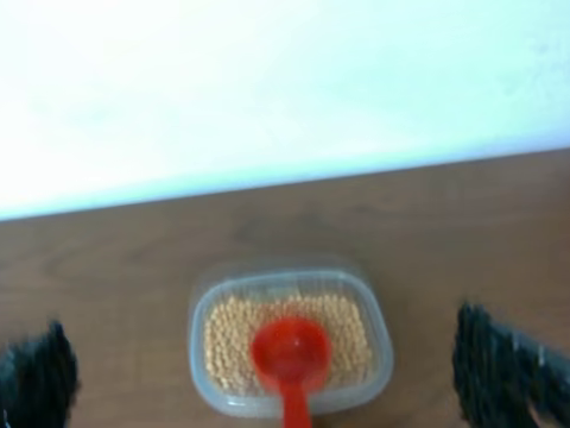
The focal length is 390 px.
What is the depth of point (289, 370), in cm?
29.8
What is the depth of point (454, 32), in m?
0.45
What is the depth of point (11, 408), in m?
0.08
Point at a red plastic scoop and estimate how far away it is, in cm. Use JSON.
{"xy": [291, 351], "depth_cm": 31.5}
